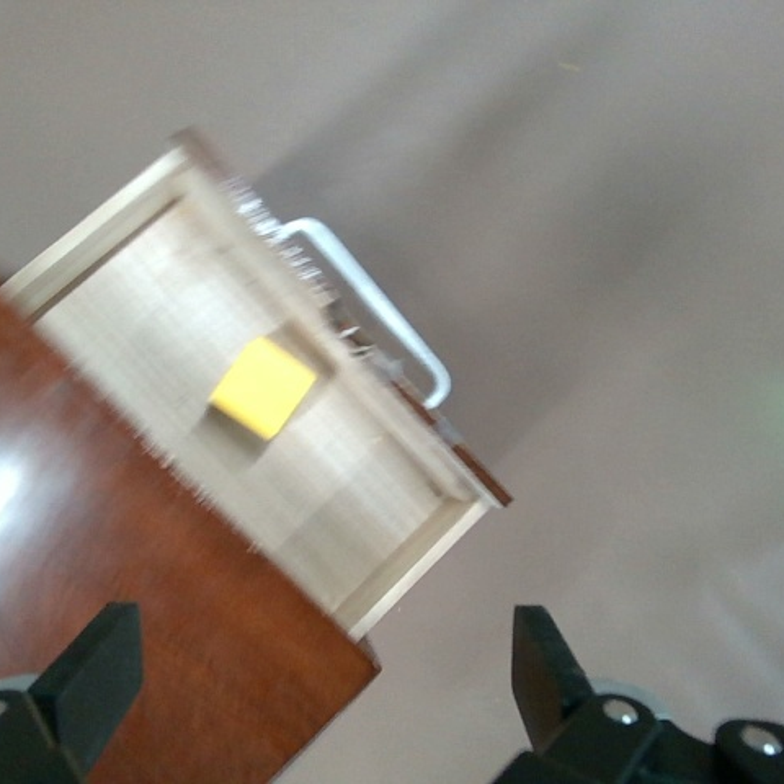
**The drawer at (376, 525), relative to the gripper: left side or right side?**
Right

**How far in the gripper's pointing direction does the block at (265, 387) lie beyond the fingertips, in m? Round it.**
0.26 m

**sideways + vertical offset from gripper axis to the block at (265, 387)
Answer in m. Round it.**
0.06 m left / 0.05 m up

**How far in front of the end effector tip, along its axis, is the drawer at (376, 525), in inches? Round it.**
12 in

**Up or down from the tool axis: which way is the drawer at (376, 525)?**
Down

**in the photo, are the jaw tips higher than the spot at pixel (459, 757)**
Yes

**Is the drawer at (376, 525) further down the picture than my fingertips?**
No

